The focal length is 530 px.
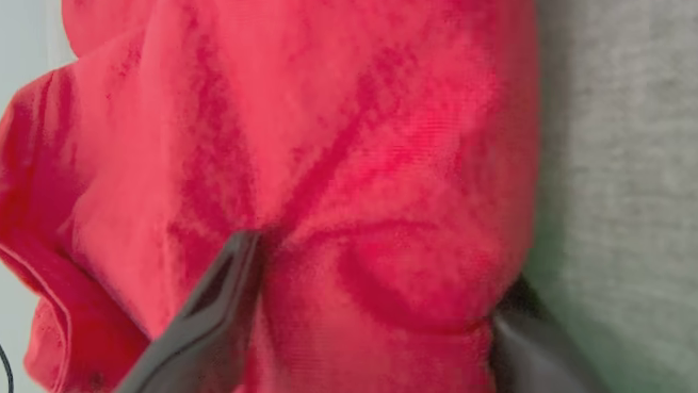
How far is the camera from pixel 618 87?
6.9 cm

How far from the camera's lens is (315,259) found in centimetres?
9.7

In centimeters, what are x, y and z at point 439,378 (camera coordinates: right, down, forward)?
(1.5, 3.0, 8.4)

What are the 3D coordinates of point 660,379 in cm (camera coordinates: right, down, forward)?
(4.3, 2.5, 6.9)

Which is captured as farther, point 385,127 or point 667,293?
point 385,127

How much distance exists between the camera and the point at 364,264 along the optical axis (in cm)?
9.2

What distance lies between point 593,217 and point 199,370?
6.2 centimetres

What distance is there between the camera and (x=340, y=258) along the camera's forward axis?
0.307 ft

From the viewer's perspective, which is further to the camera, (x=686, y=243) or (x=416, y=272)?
(x=416, y=272)

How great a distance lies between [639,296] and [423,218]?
1.30 inches

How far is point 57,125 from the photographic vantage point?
19.6cm

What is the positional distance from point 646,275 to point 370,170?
0.045 metres

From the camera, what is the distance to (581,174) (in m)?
0.076

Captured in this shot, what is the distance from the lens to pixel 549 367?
0.236ft

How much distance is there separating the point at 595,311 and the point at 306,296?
0.163 ft

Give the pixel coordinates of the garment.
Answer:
(339, 53)

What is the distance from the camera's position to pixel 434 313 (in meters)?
0.085
